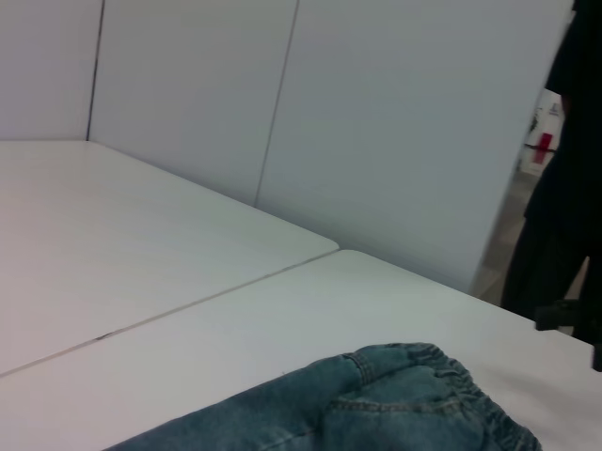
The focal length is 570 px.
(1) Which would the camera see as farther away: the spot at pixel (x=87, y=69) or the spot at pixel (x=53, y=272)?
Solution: The spot at pixel (x=87, y=69)
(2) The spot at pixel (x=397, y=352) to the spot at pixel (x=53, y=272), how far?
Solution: 35.7 cm
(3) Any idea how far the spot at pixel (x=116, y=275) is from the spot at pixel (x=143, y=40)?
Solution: 60.2 cm
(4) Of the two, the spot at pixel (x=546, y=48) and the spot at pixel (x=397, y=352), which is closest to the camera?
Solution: The spot at pixel (x=397, y=352)
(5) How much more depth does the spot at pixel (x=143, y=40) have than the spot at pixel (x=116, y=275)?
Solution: 44.6 cm
